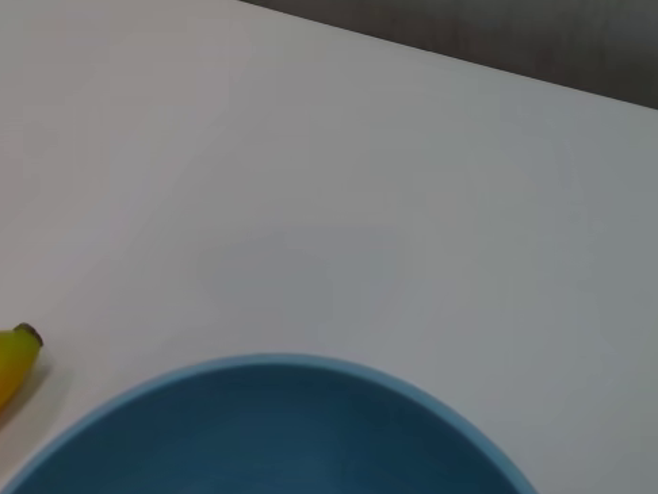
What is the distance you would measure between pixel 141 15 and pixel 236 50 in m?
0.072

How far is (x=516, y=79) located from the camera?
0.485 m

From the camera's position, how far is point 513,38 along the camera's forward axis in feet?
1.678

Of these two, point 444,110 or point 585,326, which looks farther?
point 444,110

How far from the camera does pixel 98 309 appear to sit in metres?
0.379

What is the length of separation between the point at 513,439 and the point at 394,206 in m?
0.139

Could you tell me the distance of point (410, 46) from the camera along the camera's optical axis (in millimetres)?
516

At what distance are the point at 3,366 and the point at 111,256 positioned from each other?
0.275 feet

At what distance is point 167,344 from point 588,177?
232mm

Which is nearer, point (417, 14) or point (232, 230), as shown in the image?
point (232, 230)

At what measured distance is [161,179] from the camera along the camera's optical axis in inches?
17.05

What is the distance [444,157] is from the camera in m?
0.443

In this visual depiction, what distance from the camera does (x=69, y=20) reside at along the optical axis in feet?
1.740

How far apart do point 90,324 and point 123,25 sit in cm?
23.2

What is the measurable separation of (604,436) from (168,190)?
243 millimetres

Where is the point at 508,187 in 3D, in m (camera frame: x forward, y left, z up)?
(0.426, -0.094, 0.031)

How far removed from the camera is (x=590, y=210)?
16.30 inches

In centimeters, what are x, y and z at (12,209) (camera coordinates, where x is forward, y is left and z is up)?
(42.0, 15.6, 1.9)

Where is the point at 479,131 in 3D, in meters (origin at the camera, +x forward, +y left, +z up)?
(0.456, -0.084, 0.065)

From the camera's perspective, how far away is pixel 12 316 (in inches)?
14.81
